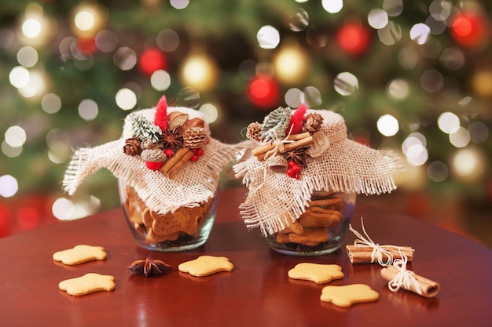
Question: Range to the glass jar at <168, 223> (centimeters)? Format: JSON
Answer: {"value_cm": 103.9}

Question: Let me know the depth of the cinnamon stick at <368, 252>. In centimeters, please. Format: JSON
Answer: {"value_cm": 100.2}

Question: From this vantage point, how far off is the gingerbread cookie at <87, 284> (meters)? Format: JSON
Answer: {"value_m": 0.934}

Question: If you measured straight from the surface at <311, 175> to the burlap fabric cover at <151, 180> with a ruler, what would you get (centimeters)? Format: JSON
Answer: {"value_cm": 17.3}

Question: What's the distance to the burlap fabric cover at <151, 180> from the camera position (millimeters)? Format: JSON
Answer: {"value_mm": 1027}

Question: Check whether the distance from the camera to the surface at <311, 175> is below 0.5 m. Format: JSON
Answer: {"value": false}

